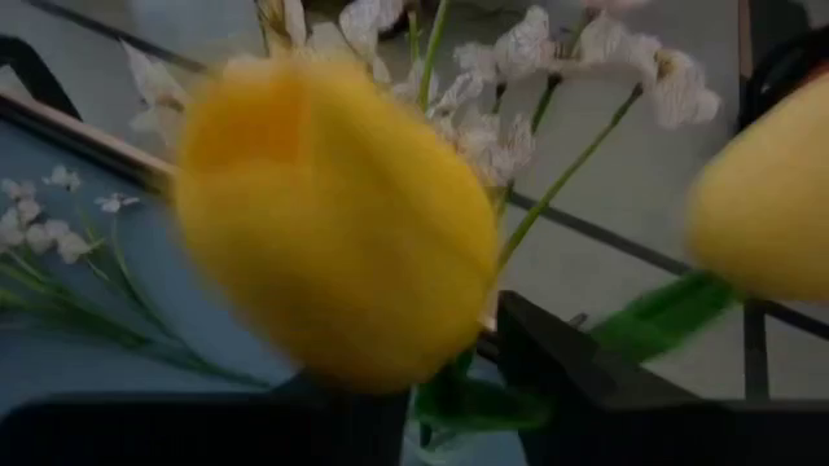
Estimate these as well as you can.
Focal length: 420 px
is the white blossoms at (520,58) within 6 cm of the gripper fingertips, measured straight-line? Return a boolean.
false
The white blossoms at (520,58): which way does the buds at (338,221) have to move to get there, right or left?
right
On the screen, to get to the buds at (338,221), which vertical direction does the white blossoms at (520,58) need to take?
down
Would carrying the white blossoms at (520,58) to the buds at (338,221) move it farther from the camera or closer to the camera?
closer
